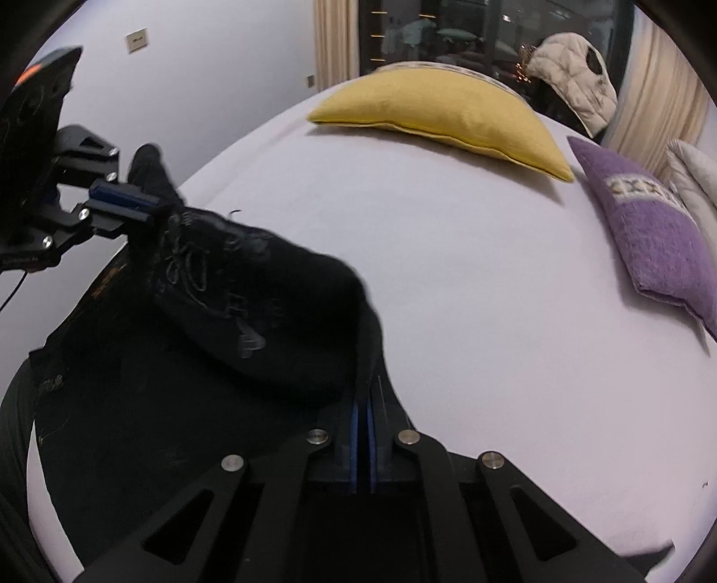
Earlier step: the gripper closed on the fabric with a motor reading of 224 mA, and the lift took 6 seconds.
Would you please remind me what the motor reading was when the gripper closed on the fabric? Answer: 224 mA
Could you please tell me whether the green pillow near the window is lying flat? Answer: The pillow lying near the window is actually yellow, not green.
What's the depth of the pants at [187, 341] in this frame? Write numbers in words. Answer: Nineteen centimetres
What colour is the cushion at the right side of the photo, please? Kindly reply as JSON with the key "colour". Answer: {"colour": "purple"}
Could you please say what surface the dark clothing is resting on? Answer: The dark clothing is resting on a white bed.
Quick one: the spot at [424, 290] nearer the lens than the spot at [505, 155]? Write 1 for yes and 0 for no. Answer: 1
